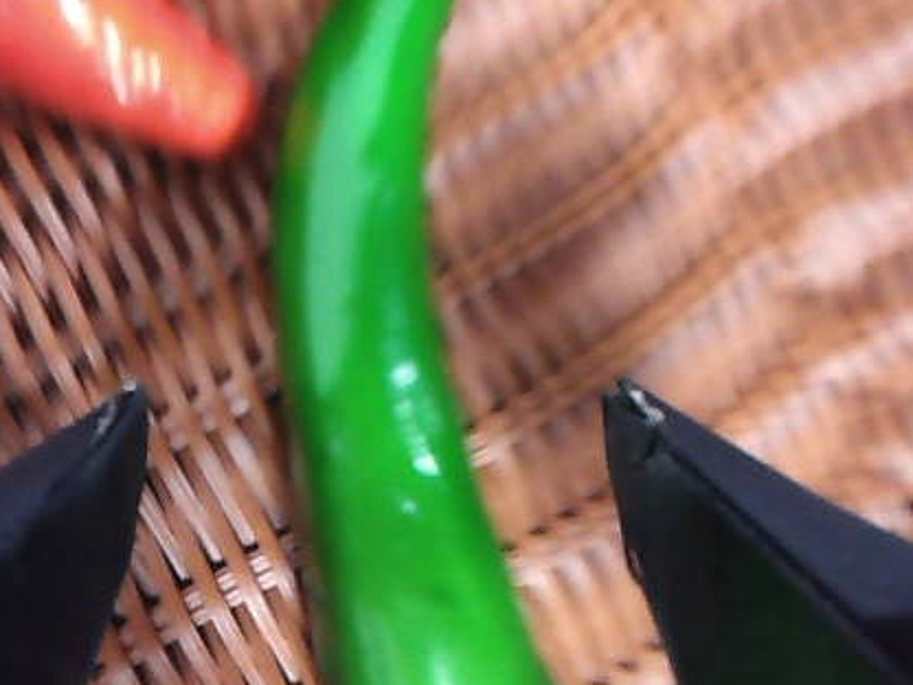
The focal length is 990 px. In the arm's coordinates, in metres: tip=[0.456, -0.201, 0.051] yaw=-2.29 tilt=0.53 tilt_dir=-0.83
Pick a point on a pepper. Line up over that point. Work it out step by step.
Pepper: pixel (376, 350)
Going straight down, the gripper lands at: (377, 415)
Gap right in the picture ≈ 0.001 m
Gap up in the picture ≈ 0.010 m
Picture right, in the arm's axes = (cos(yaw), sin(yaw)) = (cos(-2.29), sin(-2.29)) = (-0.659, -0.752)
Picture up, in the arm's axes = (-sin(yaw), cos(yaw)) = (0.752, -0.659)
Move = gap right × picture right + gap up × picture up = 0.001 × (-0.659, -0.752) + 0.010 × (0.752, -0.659) = (0.007, -0.007) m
Target = tip + move = (0.456, -0.201) + (0.007, -0.007) = (0.463, -0.208) m
Length of the move = √(0.007² + (-0.007)²) = 0.010 m
Lined up before moving (within 0.02 m)? 0.010 < 0.02, so yes
